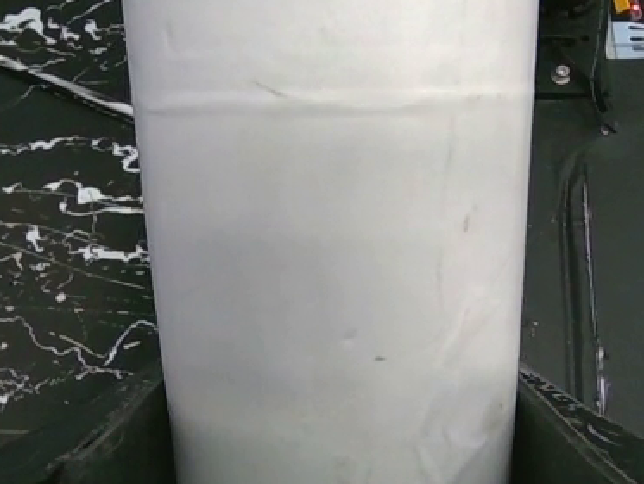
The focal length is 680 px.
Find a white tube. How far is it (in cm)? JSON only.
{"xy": [330, 19], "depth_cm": 8.5}
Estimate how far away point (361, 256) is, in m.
0.092
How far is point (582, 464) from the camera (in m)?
0.096
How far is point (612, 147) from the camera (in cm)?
47.9
